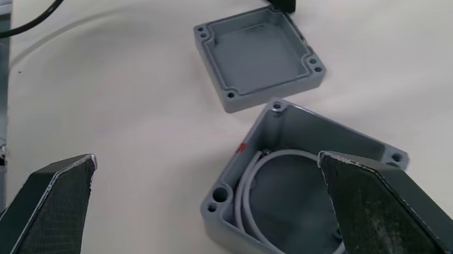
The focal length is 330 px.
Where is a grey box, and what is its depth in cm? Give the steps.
Position in the image: (257, 55)
Endpoints: (209, 71), (305, 41)
Size in pixels = √((305 − 209)² + (71 − 41)²) = 101 px
Actual size ≈ 7.2 cm
Distance from the camera = focal length × actual size / size in pixels = 330 × 7.2 / 101 = 23.5 cm
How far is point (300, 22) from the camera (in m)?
0.252
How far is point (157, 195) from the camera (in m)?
0.198
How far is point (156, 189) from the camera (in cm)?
20.0
